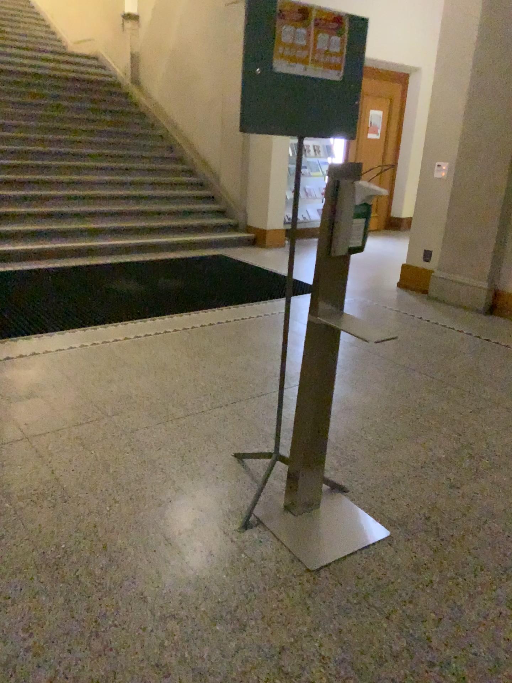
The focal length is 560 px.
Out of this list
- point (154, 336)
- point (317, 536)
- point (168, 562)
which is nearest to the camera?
point (168, 562)

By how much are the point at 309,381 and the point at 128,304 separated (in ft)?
9.85

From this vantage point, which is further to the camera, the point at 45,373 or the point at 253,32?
the point at 45,373

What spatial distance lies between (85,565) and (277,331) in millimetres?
2686

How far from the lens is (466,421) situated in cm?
308

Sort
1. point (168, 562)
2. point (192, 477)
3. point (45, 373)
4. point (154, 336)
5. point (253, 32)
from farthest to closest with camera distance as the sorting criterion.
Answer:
point (154, 336), point (45, 373), point (192, 477), point (168, 562), point (253, 32)

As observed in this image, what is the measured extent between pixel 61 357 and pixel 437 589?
264cm

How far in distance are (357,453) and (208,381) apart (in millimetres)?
1092

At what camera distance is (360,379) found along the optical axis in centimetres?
356

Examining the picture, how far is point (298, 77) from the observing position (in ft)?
6.23

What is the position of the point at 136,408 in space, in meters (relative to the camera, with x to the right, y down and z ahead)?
(-0.64, 0.40, 3.03)

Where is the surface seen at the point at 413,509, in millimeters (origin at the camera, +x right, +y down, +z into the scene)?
(646, 716, 2303)

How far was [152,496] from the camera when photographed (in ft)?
7.52

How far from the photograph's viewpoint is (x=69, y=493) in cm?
227

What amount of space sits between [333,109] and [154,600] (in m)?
1.74

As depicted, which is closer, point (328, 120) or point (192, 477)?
point (328, 120)

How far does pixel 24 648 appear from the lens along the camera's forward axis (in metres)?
1.59

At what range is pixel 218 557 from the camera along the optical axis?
1.98 m

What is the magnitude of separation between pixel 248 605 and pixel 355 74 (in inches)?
72.2

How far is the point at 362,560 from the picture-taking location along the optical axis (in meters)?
2.01

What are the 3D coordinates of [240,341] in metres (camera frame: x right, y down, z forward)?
(-0.11, 0.05, 4.11)

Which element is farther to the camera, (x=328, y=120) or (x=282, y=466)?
(x=282, y=466)

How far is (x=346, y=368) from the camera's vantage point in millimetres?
3713
